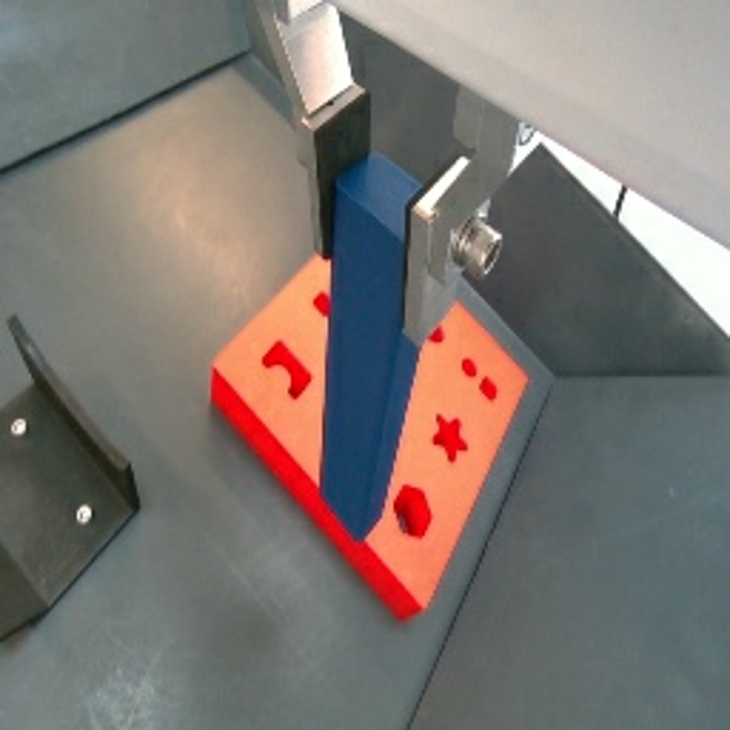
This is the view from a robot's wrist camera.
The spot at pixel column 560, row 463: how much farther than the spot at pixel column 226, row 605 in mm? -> approx. 111 mm
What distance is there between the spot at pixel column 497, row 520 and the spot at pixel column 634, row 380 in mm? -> approx. 205 mm
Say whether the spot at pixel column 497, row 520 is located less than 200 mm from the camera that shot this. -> no
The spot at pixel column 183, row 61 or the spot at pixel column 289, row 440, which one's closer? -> the spot at pixel column 289, row 440
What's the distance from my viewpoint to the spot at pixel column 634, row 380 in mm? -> approx. 494 mm
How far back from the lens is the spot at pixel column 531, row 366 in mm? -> approx. 552 mm
